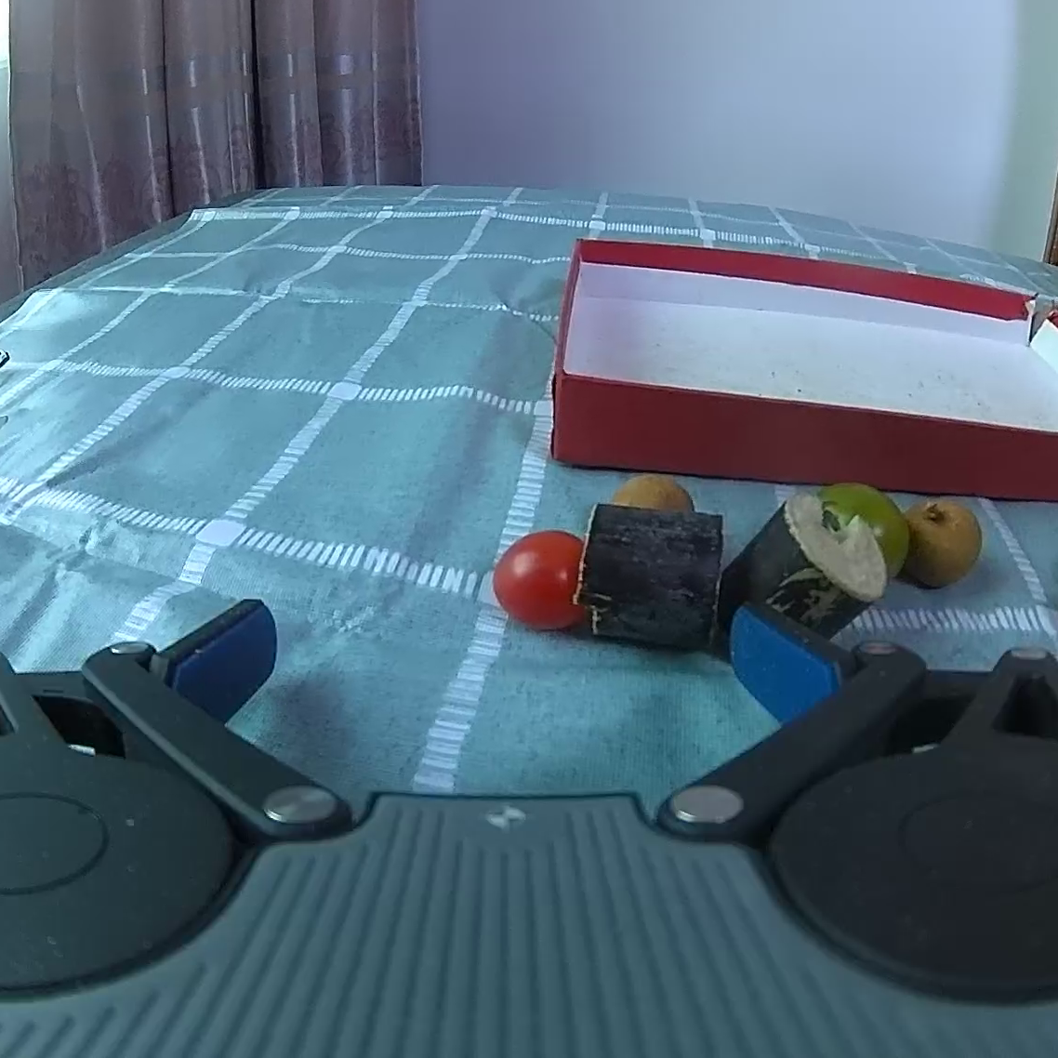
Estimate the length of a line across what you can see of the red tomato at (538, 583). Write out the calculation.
True size ≈ 2.5 cm
Opposite edges: (536, 532), (540, 628)
Size in pixels = √((540 - 536)² + (628 - 532)²) = 96 px
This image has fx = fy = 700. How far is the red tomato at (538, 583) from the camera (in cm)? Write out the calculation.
Distance = focal length · true size / size in pixels = 700 · 2.5 / 96 = 18.2 cm
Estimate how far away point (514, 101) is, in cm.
122.5
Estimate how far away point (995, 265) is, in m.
0.568
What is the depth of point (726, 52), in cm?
102.7
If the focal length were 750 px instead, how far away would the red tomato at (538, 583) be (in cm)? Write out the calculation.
Distance = focal length · true size / size in pixels = 750 · 2.5 / 96 = 19.5 cm
